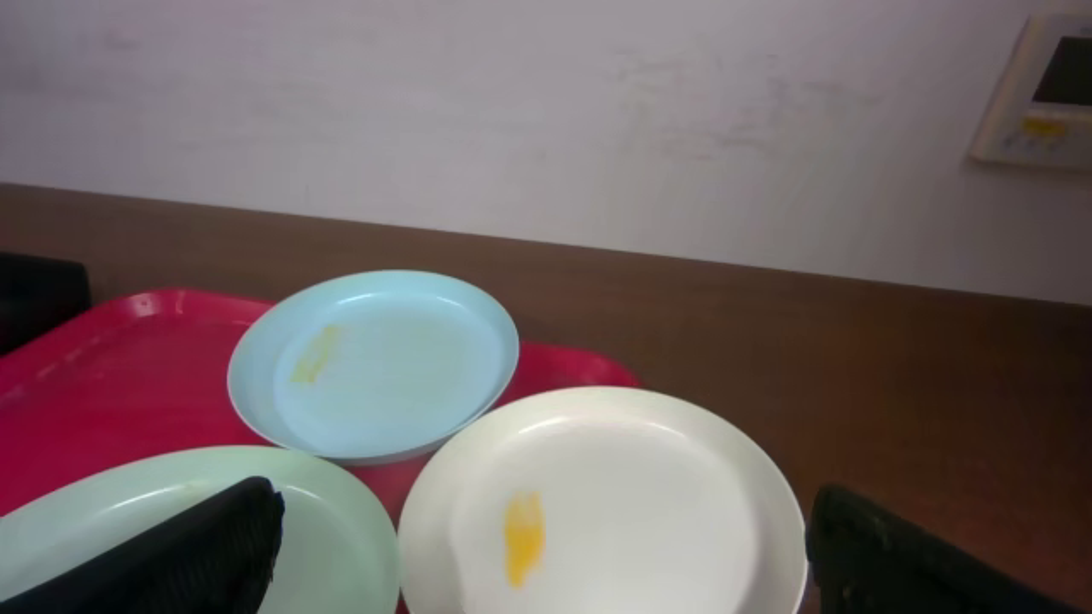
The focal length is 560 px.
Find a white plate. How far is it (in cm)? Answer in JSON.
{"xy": [657, 492], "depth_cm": 28.9}
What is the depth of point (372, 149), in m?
0.605
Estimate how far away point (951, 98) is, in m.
0.516
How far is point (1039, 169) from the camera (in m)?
0.536
